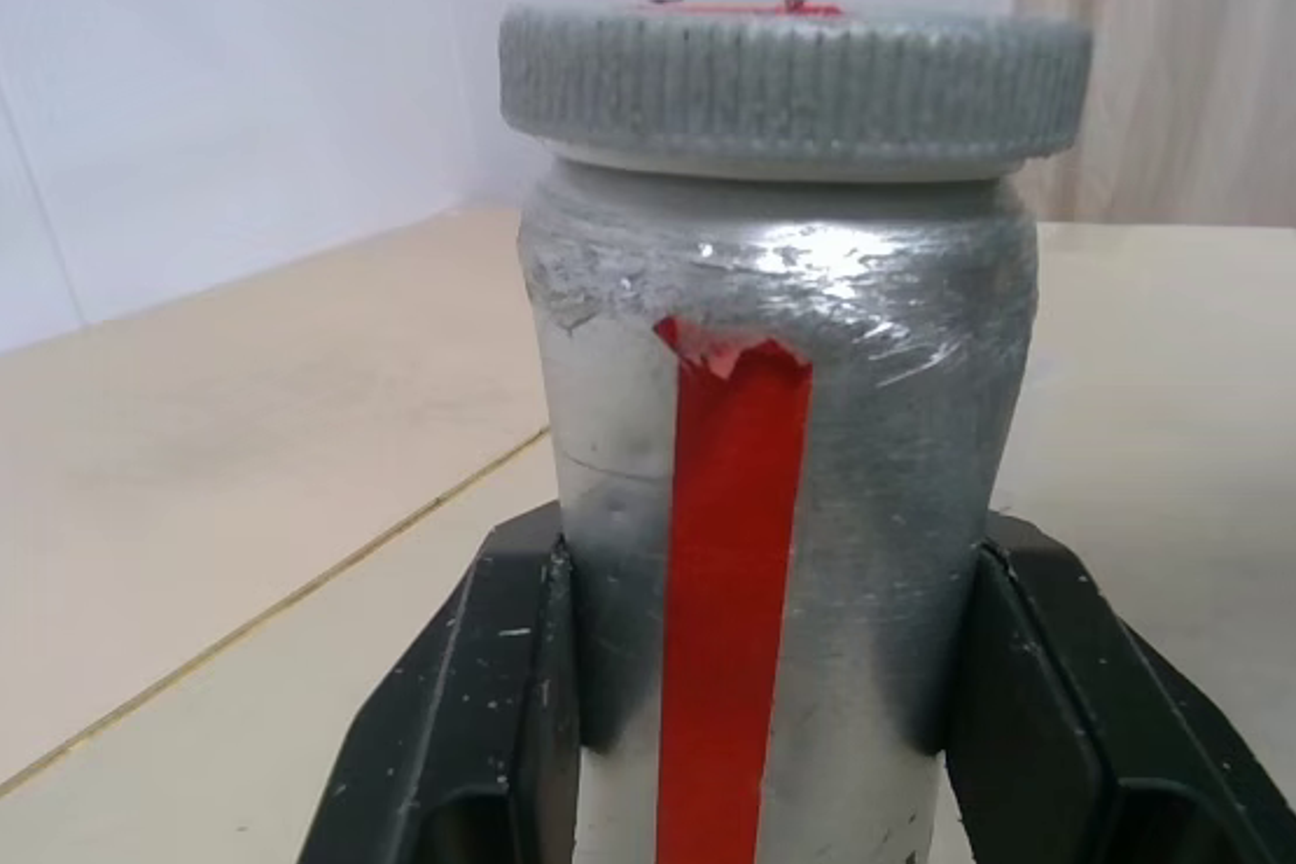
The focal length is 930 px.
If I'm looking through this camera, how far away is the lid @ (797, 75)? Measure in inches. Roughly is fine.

Roughly 2 in

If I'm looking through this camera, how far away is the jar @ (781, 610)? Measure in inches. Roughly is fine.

Roughly 3 in

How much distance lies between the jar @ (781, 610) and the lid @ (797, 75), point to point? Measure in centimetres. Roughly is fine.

Roughly 4 cm

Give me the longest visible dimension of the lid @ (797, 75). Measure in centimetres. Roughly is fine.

Roughly 4 cm

